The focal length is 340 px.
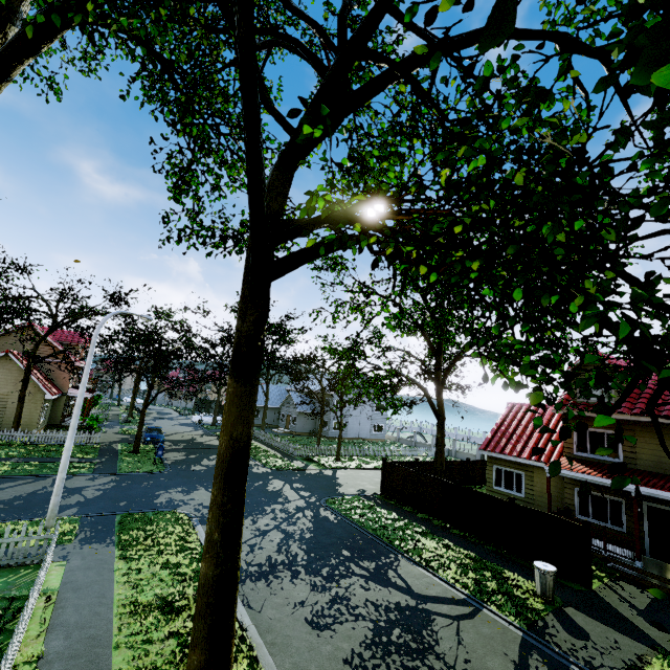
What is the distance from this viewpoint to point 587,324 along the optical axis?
80.3 inches

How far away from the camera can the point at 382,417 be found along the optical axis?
164 ft

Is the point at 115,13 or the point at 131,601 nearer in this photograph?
the point at 131,601

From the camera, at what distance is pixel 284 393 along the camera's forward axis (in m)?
56.8

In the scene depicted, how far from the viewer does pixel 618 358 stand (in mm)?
2619

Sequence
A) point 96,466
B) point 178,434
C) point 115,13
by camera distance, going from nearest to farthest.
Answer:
point 115,13 < point 96,466 < point 178,434

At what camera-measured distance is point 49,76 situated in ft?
53.2

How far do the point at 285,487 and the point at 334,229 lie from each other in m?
17.6

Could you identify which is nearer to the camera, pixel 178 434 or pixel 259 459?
pixel 259 459

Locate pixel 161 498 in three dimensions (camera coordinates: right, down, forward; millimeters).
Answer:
(-8679, 8207, 16781)

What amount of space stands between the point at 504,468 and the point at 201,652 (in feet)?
67.0

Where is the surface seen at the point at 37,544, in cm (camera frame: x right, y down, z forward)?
(-893, 629, 1004)

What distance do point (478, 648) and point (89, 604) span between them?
391 inches

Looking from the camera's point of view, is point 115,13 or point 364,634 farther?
point 115,13

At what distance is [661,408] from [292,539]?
17.0 m

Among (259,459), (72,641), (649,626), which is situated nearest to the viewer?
(72,641)

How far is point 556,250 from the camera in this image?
462cm

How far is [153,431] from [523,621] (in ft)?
105

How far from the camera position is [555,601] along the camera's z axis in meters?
10.8

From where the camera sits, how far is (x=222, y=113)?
542 inches

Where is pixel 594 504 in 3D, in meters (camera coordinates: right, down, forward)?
(12.57, 8.20, 16.25)

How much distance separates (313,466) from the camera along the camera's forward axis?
28312 mm

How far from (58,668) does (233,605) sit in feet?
13.8
